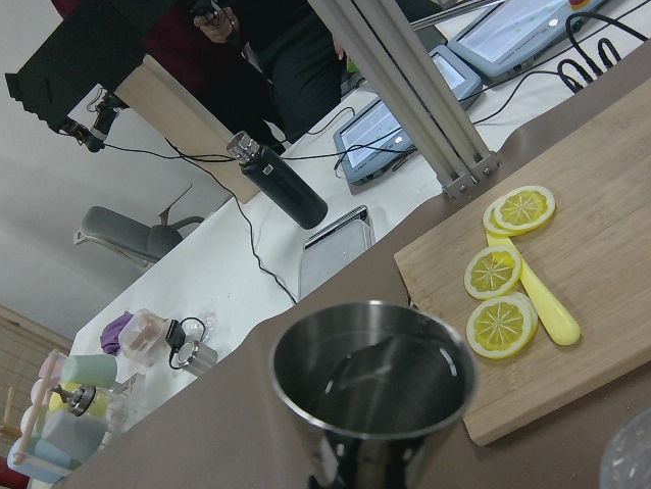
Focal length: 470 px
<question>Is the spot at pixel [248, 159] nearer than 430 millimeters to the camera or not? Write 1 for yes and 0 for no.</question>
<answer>0</answer>
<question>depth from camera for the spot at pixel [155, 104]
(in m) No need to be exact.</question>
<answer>I'd estimate 1.05 meters.</answer>
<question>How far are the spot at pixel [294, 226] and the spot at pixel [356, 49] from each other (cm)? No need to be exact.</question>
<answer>It comes to 58 centimeters.</answer>
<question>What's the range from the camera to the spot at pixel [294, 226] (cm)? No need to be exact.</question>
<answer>I'd say 100 centimeters.</answer>
